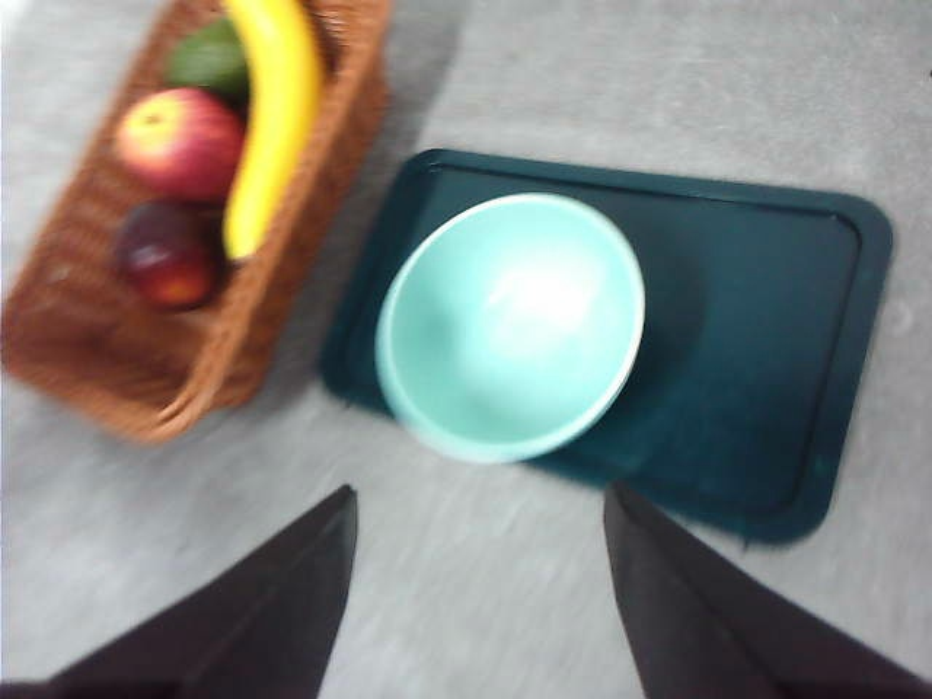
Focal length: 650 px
[INFO] horizontal and vertical end effector correction for the yellow banana: left: 0.12 m; up: 0.06 m
[INFO] fingertip distance (the dark tray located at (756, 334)): 0.22 m
[INFO] fingers-to-green fruit located at (211, 58) vertical offset, tool frame: up: 0.09 m
[INFO] fingertip centering move for the red-orange fruit located at (181, 143): left: 0.17 m; up: 0.04 m
[INFO] the plum/the wicker basket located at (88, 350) closer to jaws: the plum
